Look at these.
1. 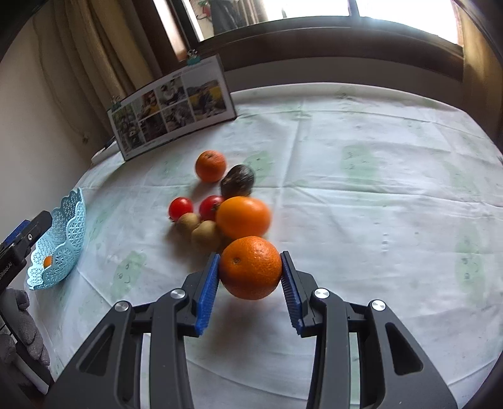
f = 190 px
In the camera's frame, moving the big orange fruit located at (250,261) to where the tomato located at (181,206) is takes 70 mm to the left, 30 mm up and 85 mm forward.
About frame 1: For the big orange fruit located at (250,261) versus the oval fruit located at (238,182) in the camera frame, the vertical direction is down.
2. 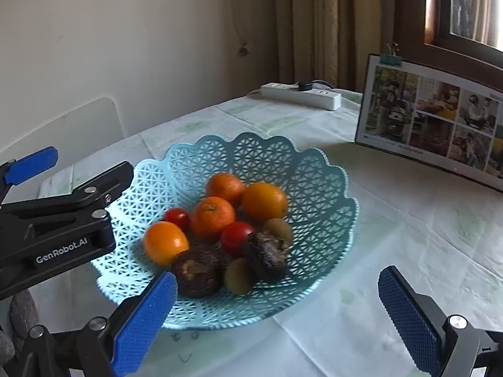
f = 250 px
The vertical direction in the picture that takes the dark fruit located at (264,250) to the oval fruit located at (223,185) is up.
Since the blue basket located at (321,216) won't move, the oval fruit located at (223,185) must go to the right in the image to meet it.
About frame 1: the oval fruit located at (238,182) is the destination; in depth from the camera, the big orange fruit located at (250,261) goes farther
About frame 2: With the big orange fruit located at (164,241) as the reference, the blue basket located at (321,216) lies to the right in the picture.
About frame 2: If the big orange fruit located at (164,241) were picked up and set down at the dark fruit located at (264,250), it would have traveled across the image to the right.
